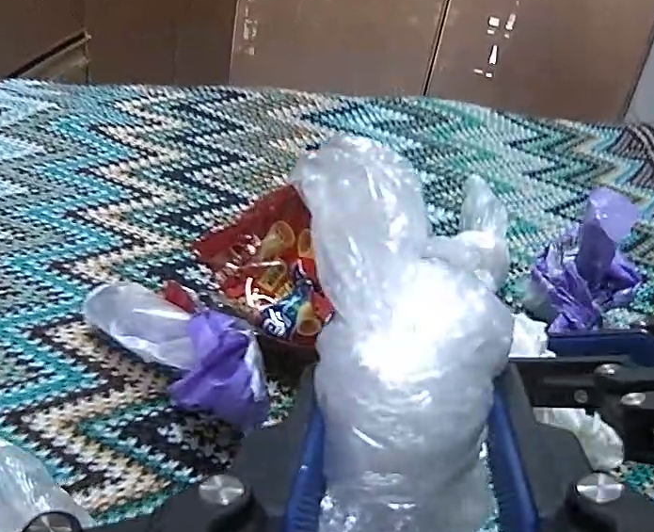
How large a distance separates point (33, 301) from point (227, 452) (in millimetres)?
115

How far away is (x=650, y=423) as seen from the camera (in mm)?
133

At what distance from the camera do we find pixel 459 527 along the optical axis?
10.4 centimetres

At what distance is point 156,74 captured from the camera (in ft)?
2.945

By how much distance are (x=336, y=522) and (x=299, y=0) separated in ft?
3.983

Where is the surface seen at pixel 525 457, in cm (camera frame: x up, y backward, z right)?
(-3.1, -8.6, 3.1)

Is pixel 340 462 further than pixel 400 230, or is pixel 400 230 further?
pixel 400 230

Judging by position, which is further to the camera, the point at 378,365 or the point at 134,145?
the point at 134,145

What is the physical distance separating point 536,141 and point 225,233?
12.12 inches

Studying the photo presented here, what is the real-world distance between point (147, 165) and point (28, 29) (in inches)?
13.49

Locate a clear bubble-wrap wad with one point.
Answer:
(391,348)

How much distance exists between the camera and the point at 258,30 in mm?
1200

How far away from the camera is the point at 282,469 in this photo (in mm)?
87

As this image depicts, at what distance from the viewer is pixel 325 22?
3.809 ft

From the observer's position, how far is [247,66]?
125.9 cm

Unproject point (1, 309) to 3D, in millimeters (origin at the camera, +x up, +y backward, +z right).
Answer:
(-21, -232, -148)

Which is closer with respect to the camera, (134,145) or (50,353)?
(50,353)

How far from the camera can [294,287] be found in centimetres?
22.2
